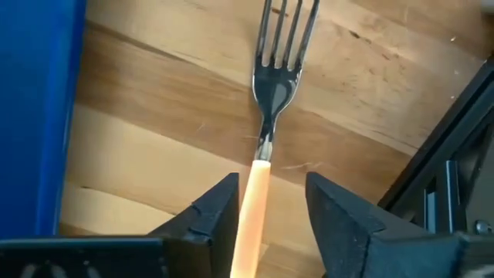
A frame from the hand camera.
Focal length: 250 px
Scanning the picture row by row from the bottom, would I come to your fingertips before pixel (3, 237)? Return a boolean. False
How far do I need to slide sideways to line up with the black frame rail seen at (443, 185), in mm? 91 mm right
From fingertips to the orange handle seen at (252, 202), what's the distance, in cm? Approx. 4.8 cm
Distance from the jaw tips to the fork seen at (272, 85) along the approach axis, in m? Approx. 0.037 m
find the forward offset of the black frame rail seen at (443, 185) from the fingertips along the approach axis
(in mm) Approx. 19 mm
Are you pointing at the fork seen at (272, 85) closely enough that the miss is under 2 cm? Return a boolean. False
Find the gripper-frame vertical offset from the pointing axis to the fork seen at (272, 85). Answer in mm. 36 mm up
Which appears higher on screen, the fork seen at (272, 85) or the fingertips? The fork seen at (272, 85)
